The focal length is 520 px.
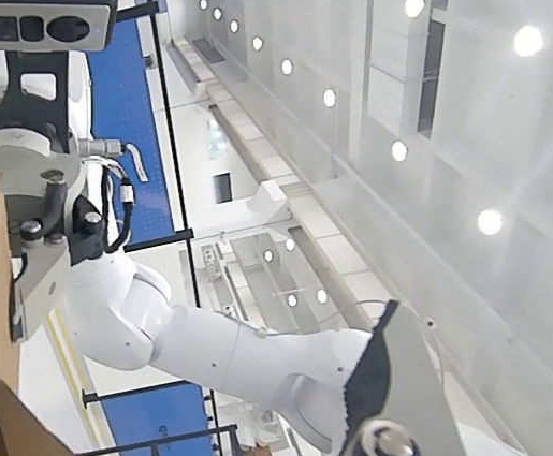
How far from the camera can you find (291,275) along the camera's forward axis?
6.437 m

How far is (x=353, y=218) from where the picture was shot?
6217 millimetres

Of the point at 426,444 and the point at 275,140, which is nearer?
the point at 426,444

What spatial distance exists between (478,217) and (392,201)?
1102mm

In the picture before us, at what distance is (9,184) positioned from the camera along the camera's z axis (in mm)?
221

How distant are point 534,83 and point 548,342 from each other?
6.219 ft

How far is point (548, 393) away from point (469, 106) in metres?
2.290

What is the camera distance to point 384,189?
5.953m

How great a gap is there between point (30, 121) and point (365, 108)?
5740 mm

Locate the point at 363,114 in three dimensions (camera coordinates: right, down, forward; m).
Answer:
(0.844, -1.146, 5.820)

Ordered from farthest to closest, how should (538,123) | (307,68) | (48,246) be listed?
(307,68) > (538,123) > (48,246)

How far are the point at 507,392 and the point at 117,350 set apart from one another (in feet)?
15.939

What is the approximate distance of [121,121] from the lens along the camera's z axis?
9.772 ft

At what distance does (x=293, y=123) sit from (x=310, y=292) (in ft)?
6.985

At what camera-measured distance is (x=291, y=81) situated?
681.3 cm

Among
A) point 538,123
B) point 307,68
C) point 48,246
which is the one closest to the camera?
point 48,246

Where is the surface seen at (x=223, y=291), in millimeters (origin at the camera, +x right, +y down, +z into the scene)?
(-611, 757, 6283)

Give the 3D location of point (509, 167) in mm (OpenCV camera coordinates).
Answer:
(1696, -434, 4504)

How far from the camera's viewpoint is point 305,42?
6.495 m

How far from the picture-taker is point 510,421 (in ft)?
15.571

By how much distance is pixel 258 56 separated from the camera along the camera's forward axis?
283.27 inches

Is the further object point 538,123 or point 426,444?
point 538,123

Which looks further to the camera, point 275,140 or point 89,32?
point 275,140
